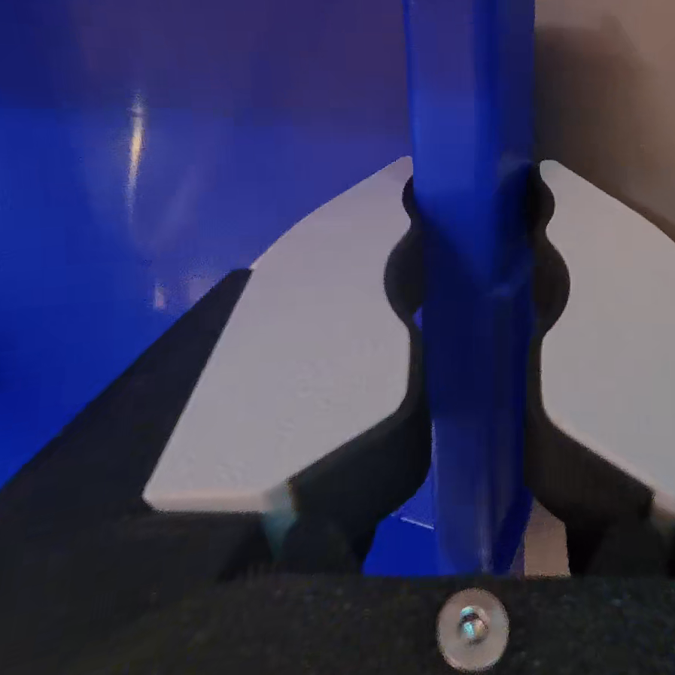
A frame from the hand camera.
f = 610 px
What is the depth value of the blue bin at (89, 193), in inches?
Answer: approx. 9.5 in
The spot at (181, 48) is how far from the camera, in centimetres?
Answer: approx. 18.3 cm
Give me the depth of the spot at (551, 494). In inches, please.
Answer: approx. 3.0 in
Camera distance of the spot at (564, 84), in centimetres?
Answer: approx. 12.6 cm
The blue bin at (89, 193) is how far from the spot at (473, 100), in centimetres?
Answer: approx. 18.3 cm
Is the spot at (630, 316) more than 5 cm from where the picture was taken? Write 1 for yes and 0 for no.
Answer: 1
